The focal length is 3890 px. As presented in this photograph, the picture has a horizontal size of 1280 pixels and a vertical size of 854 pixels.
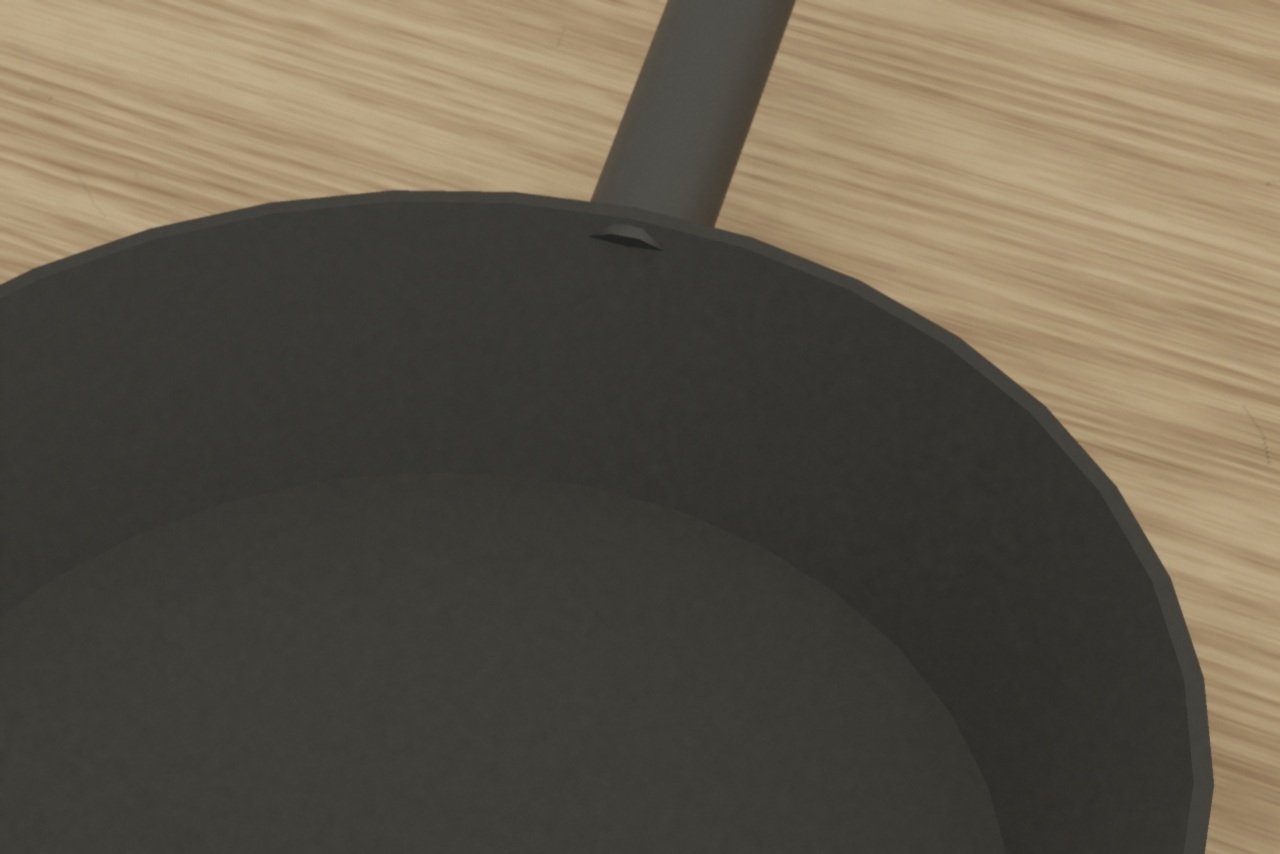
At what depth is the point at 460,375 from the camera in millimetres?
667

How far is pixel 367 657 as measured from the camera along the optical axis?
0.640 metres

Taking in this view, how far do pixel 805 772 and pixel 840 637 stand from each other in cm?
3.0

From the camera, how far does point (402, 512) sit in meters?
0.664

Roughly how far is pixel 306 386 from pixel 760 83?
9.7 cm

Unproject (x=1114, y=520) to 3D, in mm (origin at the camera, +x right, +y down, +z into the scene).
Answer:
(74, 15, 604)

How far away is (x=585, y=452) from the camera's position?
0.667m

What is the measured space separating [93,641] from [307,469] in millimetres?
51

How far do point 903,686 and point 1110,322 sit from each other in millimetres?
101

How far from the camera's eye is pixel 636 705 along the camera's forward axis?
632 millimetres

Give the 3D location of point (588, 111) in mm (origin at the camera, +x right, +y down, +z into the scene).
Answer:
(-10, -61, 748)

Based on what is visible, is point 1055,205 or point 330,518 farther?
point 1055,205

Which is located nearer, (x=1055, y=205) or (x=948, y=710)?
(x=948, y=710)

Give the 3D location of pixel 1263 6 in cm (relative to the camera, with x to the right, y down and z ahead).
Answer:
(12.3, -8.3, 76.9)

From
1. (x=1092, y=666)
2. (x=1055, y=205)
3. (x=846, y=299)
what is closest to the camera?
(x=1092, y=666)

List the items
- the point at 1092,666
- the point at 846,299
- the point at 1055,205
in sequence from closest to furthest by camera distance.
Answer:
1. the point at 1092,666
2. the point at 846,299
3. the point at 1055,205

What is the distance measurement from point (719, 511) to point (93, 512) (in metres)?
0.106

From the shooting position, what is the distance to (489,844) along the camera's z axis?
2.005ft

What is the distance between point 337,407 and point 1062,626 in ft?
0.445

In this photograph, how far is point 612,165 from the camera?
0.668 metres

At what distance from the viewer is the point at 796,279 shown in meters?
0.647

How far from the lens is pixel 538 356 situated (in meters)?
0.665
